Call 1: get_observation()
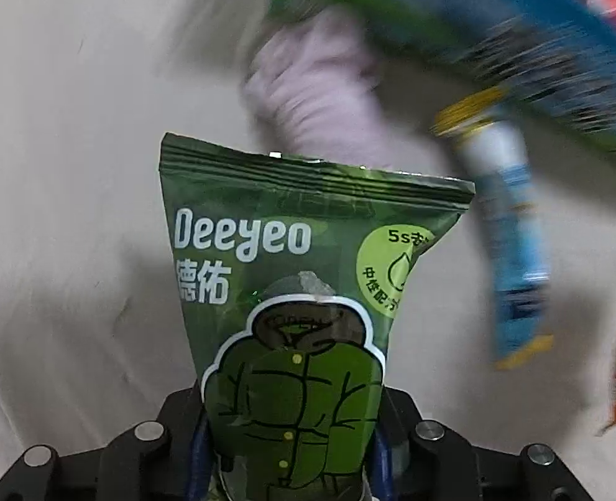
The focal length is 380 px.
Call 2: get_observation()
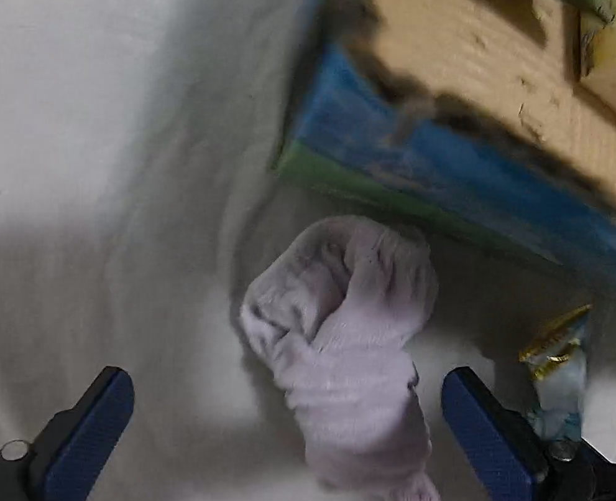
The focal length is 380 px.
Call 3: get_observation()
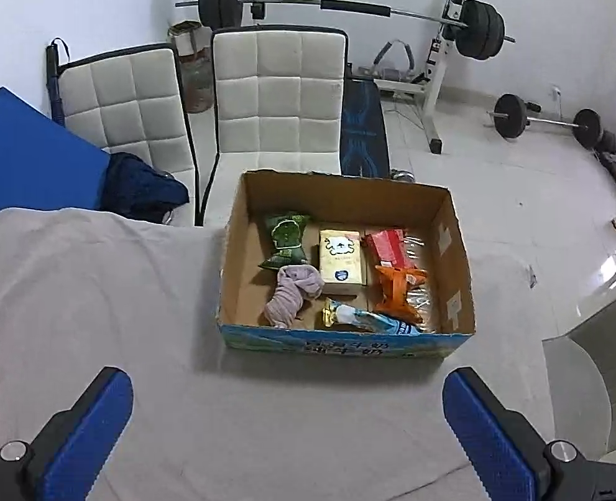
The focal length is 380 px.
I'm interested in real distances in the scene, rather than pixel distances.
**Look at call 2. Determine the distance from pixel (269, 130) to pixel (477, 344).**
103 mm

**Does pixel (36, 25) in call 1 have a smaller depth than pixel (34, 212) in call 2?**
No

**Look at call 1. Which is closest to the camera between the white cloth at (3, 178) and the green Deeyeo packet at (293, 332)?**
The green Deeyeo packet

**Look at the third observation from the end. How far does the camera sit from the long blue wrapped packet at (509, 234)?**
175 mm

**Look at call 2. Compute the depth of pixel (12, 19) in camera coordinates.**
90 mm

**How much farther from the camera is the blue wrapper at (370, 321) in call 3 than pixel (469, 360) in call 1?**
342 mm

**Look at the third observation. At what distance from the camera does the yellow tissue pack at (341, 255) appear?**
565 mm

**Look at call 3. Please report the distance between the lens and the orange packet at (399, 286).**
521 mm

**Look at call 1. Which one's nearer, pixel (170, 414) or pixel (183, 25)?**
Pixel (170, 414)

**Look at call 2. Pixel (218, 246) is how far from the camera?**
107 mm

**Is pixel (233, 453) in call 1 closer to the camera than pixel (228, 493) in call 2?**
Yes

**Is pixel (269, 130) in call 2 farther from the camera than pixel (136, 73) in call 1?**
No

